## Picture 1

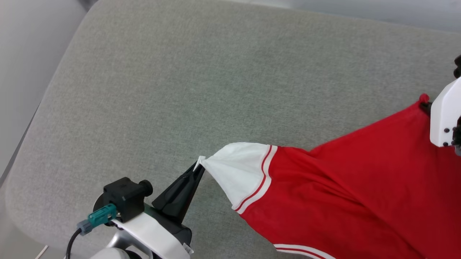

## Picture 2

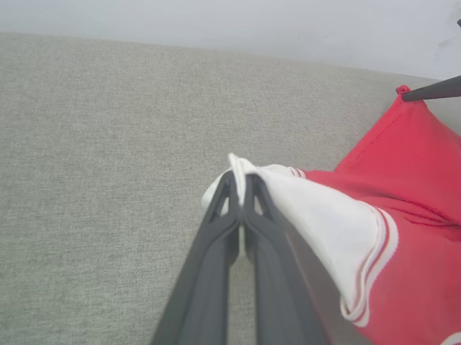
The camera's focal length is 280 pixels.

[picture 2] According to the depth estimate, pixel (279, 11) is 57.6 centimetres from the camera.
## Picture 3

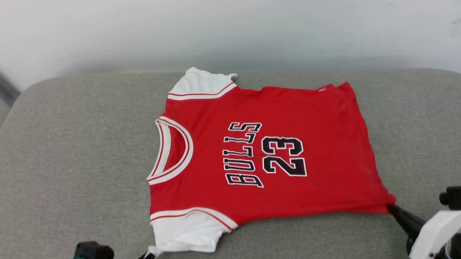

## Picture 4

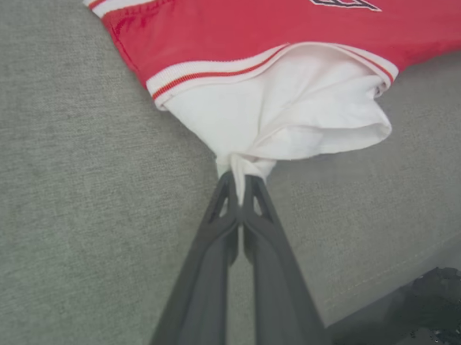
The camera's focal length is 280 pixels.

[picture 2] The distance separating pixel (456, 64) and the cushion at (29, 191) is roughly 105.4 centimetres.
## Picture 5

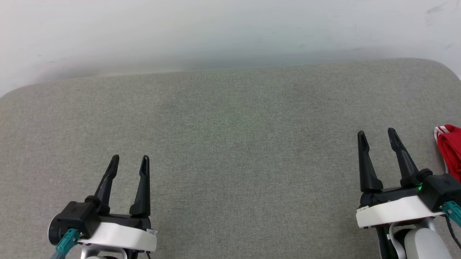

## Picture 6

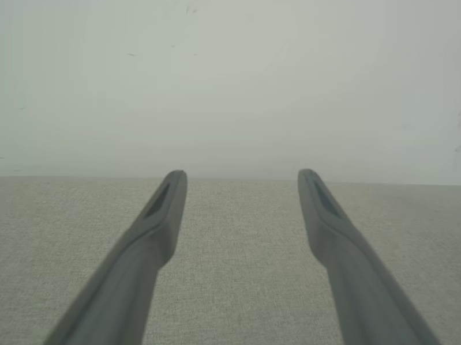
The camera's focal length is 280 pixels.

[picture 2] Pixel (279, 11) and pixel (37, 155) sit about 53.9 centimetres from each other.
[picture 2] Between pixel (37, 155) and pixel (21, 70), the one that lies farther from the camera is pixel (21, 70).
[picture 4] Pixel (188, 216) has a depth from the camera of 16.4 centimetres.
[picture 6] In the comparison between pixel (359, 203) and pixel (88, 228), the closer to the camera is pixel (88, 228).
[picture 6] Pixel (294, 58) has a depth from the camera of 56.9 centimetres.
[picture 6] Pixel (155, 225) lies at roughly 8.1 centimetres from the camera.
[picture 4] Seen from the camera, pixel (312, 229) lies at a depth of 18.4 centimetres.
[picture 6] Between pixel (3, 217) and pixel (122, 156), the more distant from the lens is pixel (122, 156).
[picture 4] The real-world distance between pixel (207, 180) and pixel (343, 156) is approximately 10.1 centimetres.
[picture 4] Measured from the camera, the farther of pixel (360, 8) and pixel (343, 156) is pixel (360, 8).
